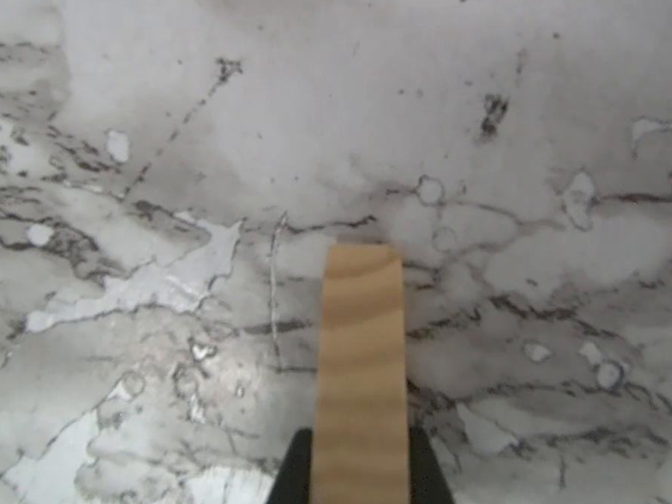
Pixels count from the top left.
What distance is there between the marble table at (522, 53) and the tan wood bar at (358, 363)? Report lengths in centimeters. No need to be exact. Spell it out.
Six centimetres
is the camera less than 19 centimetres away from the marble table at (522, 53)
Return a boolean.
True
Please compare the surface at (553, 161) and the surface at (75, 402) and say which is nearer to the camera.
The surface at (553, 161)
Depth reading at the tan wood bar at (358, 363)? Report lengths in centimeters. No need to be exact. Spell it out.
Nine centimetres
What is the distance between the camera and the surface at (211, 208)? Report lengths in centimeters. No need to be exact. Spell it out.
Ten centimetres
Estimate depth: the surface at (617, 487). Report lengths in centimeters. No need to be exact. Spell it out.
Ten centimetres
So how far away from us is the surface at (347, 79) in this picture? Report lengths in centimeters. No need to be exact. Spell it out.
Nine centimetres
